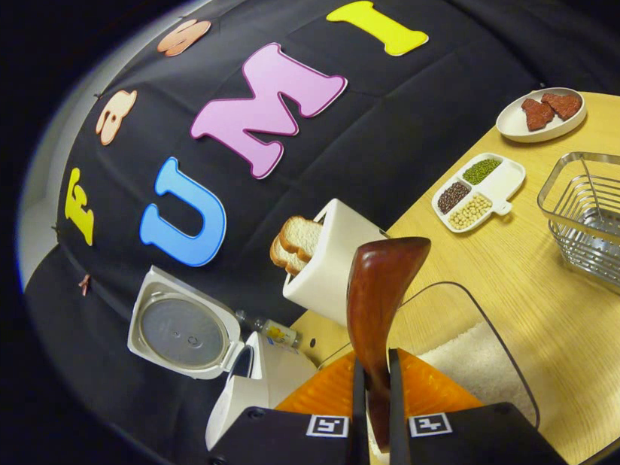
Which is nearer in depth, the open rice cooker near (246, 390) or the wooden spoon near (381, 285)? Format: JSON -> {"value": "wooden spoon"}
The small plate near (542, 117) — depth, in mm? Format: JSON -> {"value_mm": 218}
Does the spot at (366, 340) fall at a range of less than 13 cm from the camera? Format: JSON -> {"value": true}
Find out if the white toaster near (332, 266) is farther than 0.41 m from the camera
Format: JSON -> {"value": false}
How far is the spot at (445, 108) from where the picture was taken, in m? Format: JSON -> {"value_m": 0.482}
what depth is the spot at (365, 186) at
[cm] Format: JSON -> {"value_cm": 61.1}
